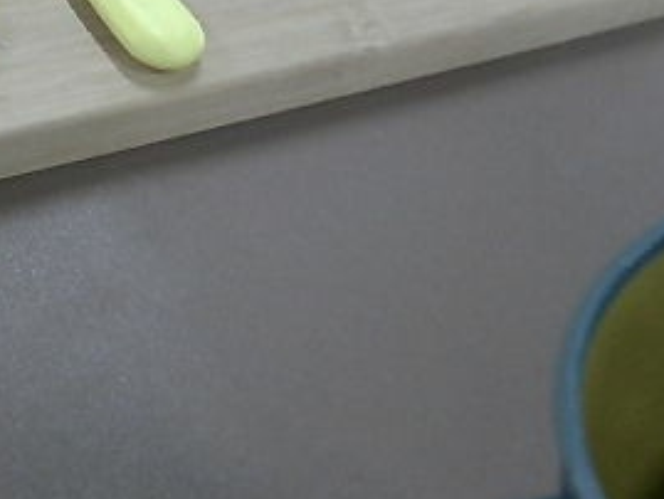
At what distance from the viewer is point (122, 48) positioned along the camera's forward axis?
28.5 cm

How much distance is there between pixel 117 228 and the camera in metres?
0.272

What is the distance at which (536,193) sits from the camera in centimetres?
31.9

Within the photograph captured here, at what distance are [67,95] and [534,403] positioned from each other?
133mm

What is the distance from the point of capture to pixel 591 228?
31.7 cm

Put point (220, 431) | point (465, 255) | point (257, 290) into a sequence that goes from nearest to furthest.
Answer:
point (220, 431)
point (257, 290)
point (465, 255)

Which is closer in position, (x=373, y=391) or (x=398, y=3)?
(x=373, y=391)

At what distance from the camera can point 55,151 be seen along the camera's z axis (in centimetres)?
27.2

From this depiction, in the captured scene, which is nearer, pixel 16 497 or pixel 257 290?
pixel 16 497

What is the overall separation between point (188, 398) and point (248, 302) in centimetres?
3.0

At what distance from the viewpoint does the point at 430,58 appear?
330 millimetres

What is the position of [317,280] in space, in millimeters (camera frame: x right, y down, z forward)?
(-4, 7, 279)

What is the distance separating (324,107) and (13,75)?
0.088 m

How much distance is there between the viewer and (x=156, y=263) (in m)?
0.269

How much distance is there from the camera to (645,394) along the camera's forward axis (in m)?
0.157

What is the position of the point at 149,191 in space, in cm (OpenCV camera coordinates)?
(-4.5, -1.4, 28.2)

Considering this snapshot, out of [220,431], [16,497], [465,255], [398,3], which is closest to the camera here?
[16,497]

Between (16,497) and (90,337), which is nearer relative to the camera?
(16,497)

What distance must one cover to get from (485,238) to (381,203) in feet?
0.094

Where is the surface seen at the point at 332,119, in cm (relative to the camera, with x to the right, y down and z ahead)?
(0.0, -3.6, 31.5)

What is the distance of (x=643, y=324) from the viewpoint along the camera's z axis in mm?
149

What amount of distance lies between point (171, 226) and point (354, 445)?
6.9cm

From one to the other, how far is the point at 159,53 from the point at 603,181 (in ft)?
0.437
